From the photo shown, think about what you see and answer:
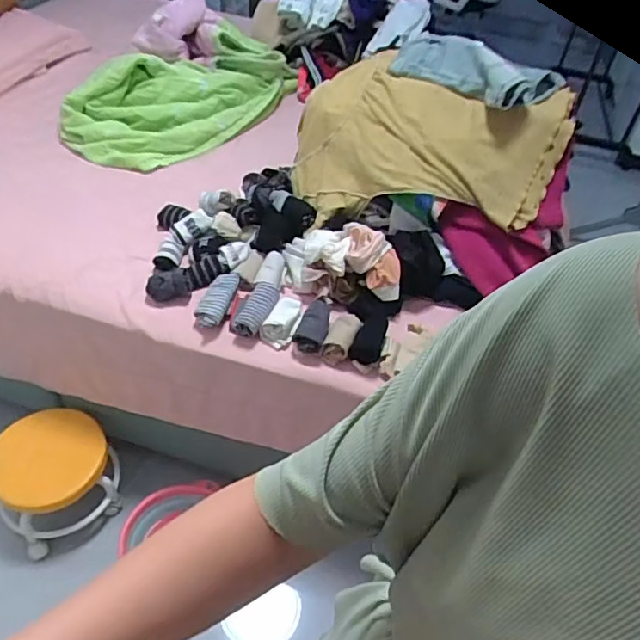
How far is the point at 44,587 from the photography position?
133.0cm

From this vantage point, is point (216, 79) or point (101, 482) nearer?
point (101, 482)

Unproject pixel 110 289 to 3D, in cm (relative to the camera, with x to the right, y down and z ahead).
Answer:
(-44.9, -6.6, 122.1)

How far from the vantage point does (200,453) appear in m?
1.393

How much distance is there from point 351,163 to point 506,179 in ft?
1.093

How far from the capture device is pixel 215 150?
1.641 meters

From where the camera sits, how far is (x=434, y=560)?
30.9 centimetres

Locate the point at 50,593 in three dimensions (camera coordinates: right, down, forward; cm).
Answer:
(-63.0, 64.0, 132.9)

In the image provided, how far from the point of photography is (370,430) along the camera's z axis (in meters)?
0.322

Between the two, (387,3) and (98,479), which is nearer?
(98,479)

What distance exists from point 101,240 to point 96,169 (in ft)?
0.851

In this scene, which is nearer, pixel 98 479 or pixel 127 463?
pixel 98 479

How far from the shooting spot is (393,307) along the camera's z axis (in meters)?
1.195

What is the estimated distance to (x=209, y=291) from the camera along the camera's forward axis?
45.85 inches

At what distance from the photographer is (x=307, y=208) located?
129.8 centimetres

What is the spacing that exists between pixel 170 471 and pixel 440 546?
136.3 cm

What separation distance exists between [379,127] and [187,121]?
644mm

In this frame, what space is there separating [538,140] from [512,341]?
3.556 feet

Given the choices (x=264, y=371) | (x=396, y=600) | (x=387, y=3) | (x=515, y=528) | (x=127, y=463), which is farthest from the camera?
(x=387, y=3)

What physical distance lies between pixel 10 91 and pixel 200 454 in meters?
1.239

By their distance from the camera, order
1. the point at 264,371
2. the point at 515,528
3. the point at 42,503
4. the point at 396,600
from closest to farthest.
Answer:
the point at 515,528 → the point at 396,600 → the point at 264,371 → the point at 42,503

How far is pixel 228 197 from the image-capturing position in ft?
4.236

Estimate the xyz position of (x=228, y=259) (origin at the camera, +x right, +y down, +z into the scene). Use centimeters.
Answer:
(-19.8, -13.1, 123.1)
